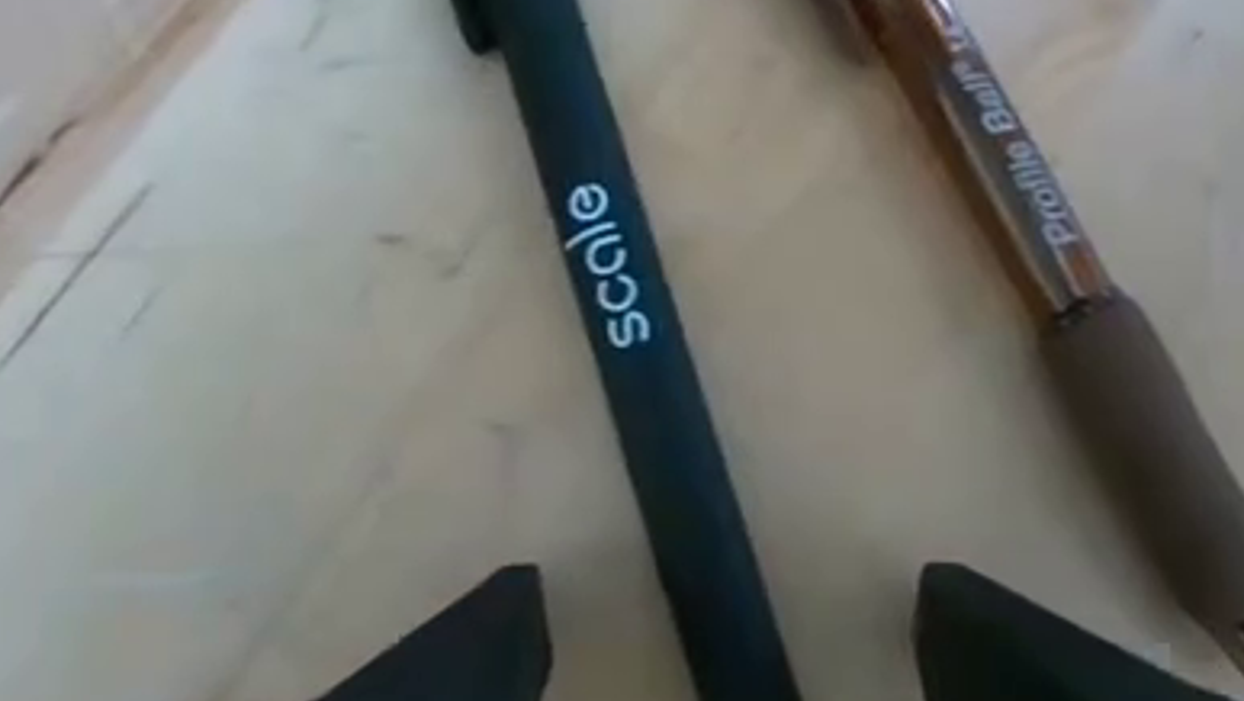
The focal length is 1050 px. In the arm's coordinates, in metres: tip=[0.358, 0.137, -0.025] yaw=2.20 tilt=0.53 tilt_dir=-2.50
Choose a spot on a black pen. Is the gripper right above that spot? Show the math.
Black pen: at (567, 101)
Where the gripper would land: (749, 625)
Error right in the image ≈ -0.019 m
Error up in the image ≈ 0.049 m
Image right, in the arm's axes = (cos(yaw), sin(yaw)) = (cos(2.20), sin(2.20)) = (-0.589, 0.808)
Image up, in the arm's axes = (-sin(yaw), cos(yaw)) = (-0.808, -0.589)
Move = error right × image right + error up × image up = -0.019 × (-0.589, 0.808) + 0.049 × (-0.808, -0.589) = (-0.028, -0.044) m
Goal = tip + move = (0.358, 0.137) + (-0.028, -0.044) = (0.330, 0.093) m
Length of the move = √((-0.028)² + (-0.044)²) = 0.052 m
Lined up (within 0.02 m)? 0.052 ≥ 0.02, so no
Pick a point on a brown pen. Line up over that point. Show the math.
Brown pen: at (1117, 374)
Where the gripper would land: (749, 625)
Error right in the image ≈ 0.032 m
Error up in the image ≈ 0.022 m
Image right, in the arm's axes = (cos(yaw), sin(yaw)) = (cos(2.20), sin(2.20)) = (-0.589, 0.808)
Image up, in the arm's axes = (-sin(yaw), cos(yaw)) = (-0.808, -0.589)
Move = error right × image right + error up × image up = 0.032 × (-0.589, 0.808) + 0.022 × (-0.808, -0.589) = (-0.037, 0.013) m
Goal = tip + move = (0.358, 0.137) + (-0.037, 0.013) = (0.321, 0.150) m
Length of the move = √((-0.037)² + 0.013²) = 0.039 m
Lined up before the move (within 0.02 m)? 0.039 ≥ 0.02, so no
